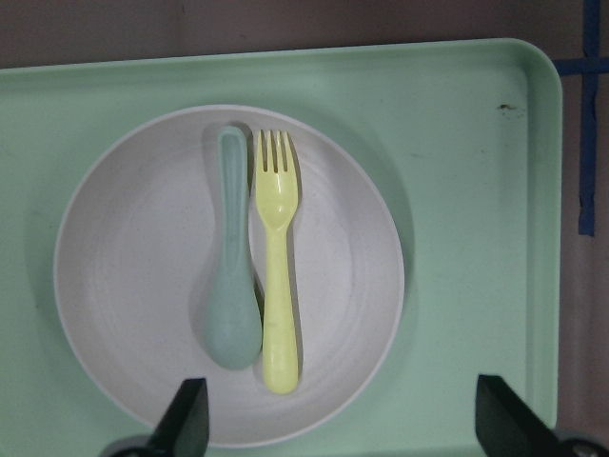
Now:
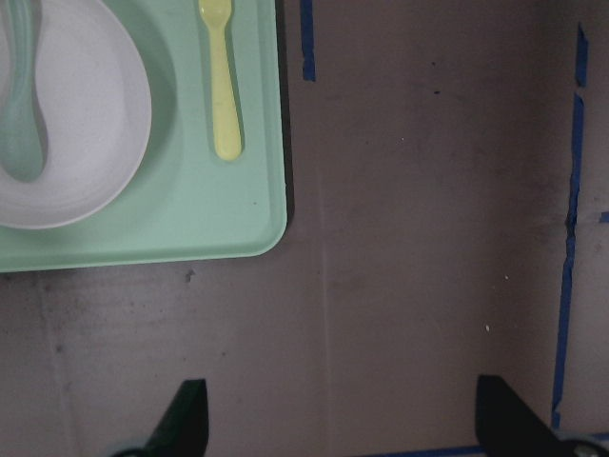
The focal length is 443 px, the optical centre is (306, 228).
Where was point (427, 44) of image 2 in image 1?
out of view
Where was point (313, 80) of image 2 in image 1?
[591, 235]
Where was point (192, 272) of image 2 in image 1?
out of view
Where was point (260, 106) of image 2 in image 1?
[522, 270]
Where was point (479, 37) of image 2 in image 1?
out of view
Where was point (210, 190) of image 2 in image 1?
[450, 377]
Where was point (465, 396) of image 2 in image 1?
out of view
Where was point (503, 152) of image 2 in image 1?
out of view
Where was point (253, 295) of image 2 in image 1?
out of view
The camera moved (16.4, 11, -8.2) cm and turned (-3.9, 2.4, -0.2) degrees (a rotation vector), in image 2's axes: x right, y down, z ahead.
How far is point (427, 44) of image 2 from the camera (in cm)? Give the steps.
Same point in image 1: out of view, so can't triangulate
Depth by eye ~ 37.0 cm
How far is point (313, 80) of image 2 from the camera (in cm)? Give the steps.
Same point in image 1: (591, 235)
Lens distortion: small
Without the rotation = (591, 235) rotated by (3.9, -2.4, 0.2) degrees = (566, 206)
Disparity in x = 566 - 313 = 253 px
Pixels from centre = 566 - 306 = 260 px
Depth = (focal length * move right - pixels from centre * move ahead) / disparity = (443 * 16.4 - 260 * (-8.2)) / 253 = (7265.2 - (-2132)) / 253 = 9397.2 / 253 = 37.1 cm
